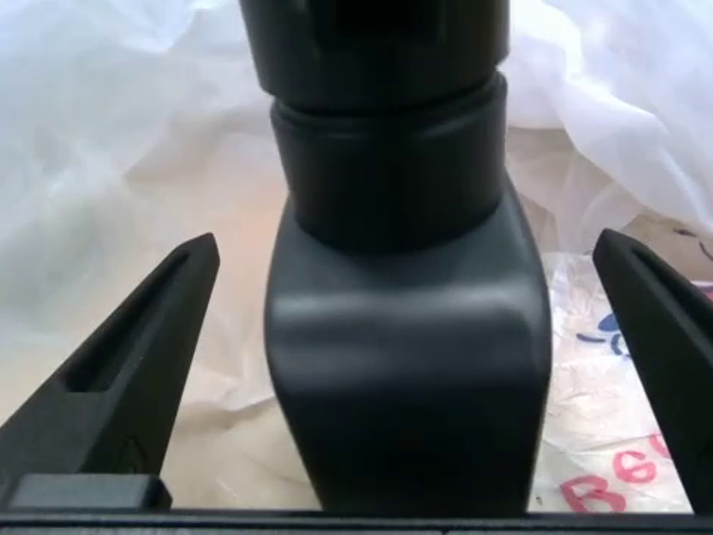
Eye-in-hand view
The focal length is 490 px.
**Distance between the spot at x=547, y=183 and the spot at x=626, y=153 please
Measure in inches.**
1.4 in

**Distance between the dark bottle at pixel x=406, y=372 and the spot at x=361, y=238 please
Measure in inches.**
0.7 in

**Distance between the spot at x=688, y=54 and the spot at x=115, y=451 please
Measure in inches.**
7.6 in

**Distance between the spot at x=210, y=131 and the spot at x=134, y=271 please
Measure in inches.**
1.8 in

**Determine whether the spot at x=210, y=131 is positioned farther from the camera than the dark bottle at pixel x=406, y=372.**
yes

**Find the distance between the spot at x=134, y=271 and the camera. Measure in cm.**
13.6 cm

